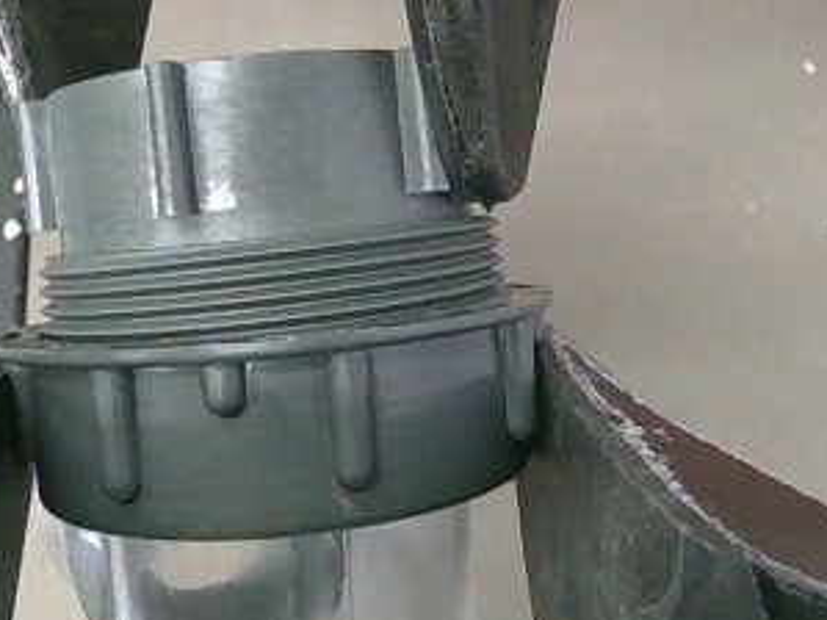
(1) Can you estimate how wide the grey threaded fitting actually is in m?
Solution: About 0.051 m across.
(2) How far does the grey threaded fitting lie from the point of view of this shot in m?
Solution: About 0.109 m.
